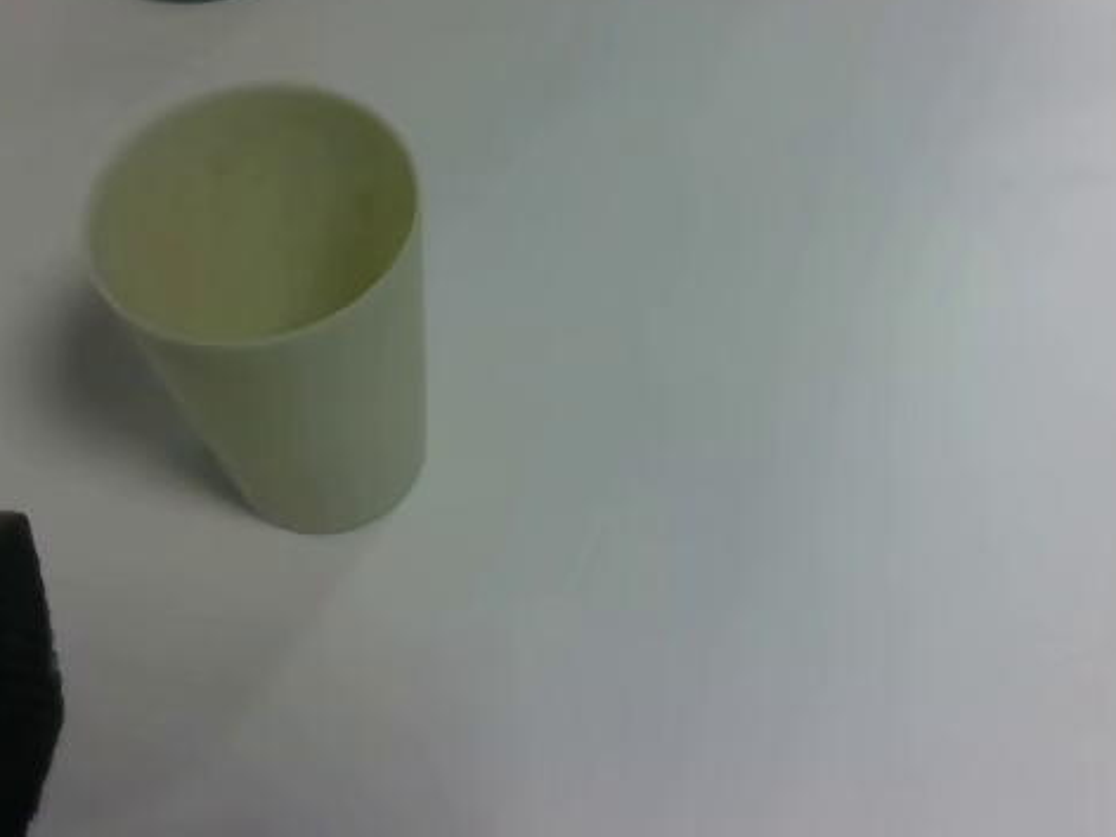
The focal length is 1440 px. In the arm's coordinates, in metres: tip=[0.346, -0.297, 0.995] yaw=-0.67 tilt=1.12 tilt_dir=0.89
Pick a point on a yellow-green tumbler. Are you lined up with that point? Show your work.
Yellow-green tumbler: pixel (280, 306)
Where the gripper would land if it went straight down: below the image
Offset right in the image ≈ -0.083 m
Offset up in the image ≈ 0.195 m
Image right, in the arm's axes = (cos(yaw), sin(yaw)) = (cos(-0.67), sin(-0.67)) = (0.784, -0.621)
Image up, in the arm's axes = (-sin(yaw), cos(yaw)) = (0.621, 0.784)
Move = offset right · image right + offset up · image up = -0.083 · (0.784, -0.621) + 0.195 · (0.621, 0.784) = (0.056, 0.204) m
Target = tip + move = (0.346, -0.297) + (0.056, 0.204) = (0.402, -0.093) m
Length of the move = √(0.056² + 0.204²) = 0.212 m
Lined up (within 0.02 m)? 0.212 ≥ 0.02, so no
